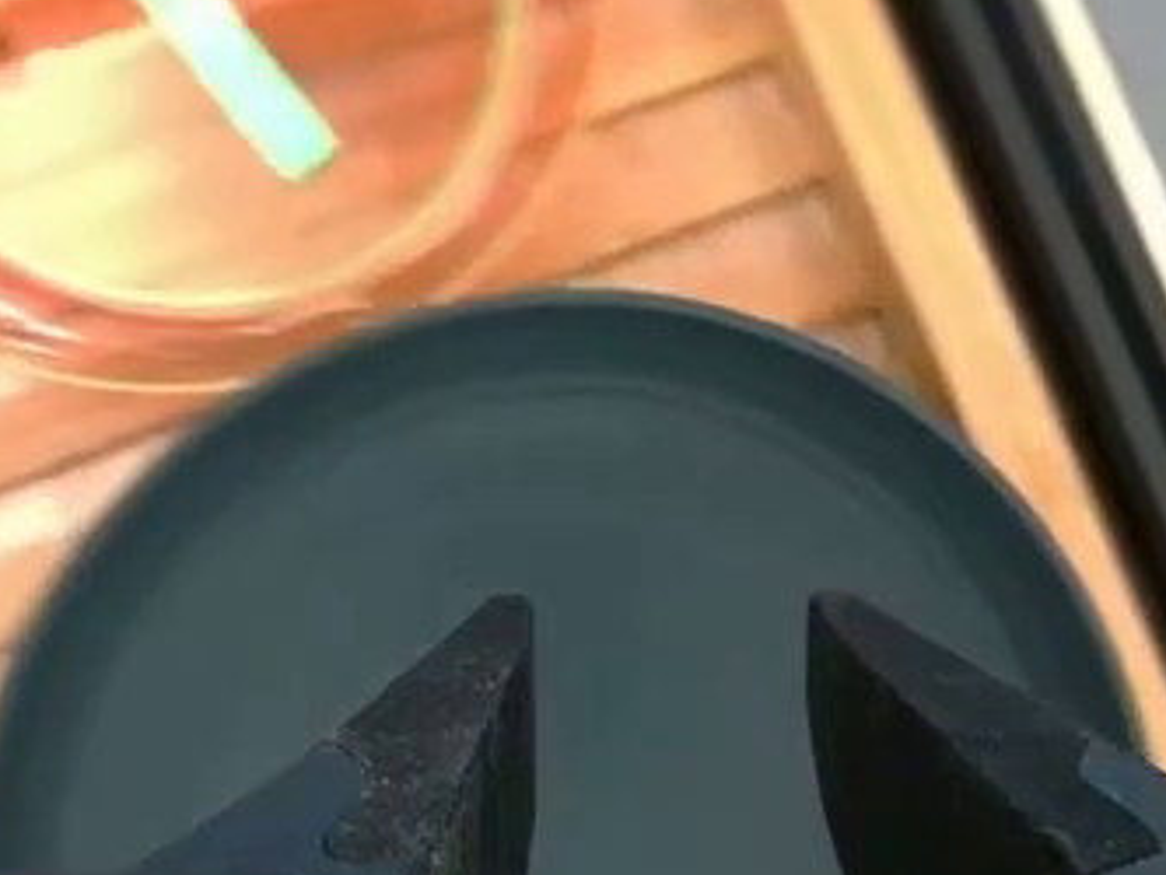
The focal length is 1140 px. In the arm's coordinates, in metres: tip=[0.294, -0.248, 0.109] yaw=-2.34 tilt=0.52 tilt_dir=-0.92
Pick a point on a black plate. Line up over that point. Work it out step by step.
Black plate: pixel (341, 537)
Spot straight below the gripper: (592, 626)
Gap right in the image ~ -0.046 m
Gap up in the image ~ 0.016 m
Image right, in the arm's axes = (cos(yaw), sin(yaw)) = (cos(-2.34), sin(-2.34)) = (-0.696, -0.718)
Image up, in the arm's axes = (-sin(yaw), cos(yaw)) = (0.718, -0.696)
Move = gap right * image right + gap up * image up = -0.046 * (-0.696, -0.718) + 0.016 * (0.718, -0.696) = (0.044, 0.022) m
Target = tip + move = (0.294, -0.248) + (0.044, 0.022) = (0.338, -0.226) m
Length of the move = sqrt(0.044**2 + 0.022**2) = 0.049 m
Lined up already (within 0.02 m)? 0.049 >= 0.02, so no
